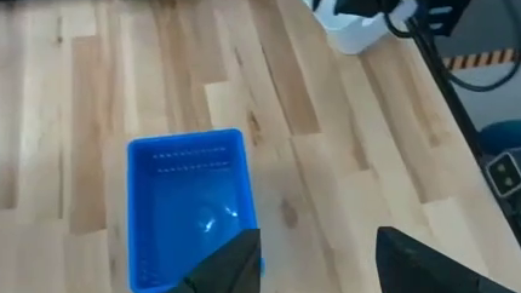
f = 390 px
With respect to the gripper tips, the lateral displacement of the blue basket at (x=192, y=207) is five inches left.
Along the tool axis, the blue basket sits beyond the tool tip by twelve inches.
